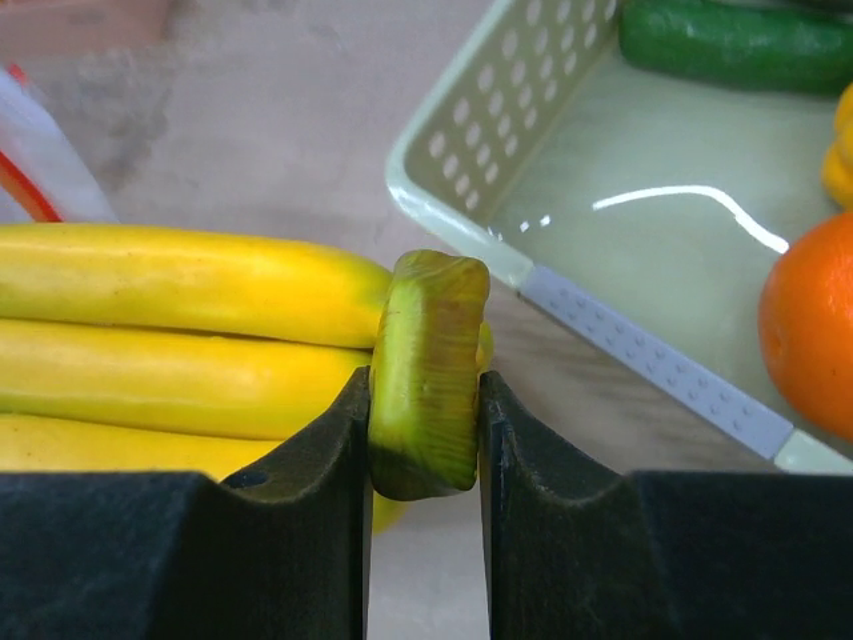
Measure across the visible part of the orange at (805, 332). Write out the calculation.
Actual size: about 6.0 cm
Edge pixels: (805, 234), (805, 418)
Apparent size = 418 - 234 = 184 px
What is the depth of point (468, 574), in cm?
22.5
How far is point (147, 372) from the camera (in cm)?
15.9
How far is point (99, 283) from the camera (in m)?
0.158
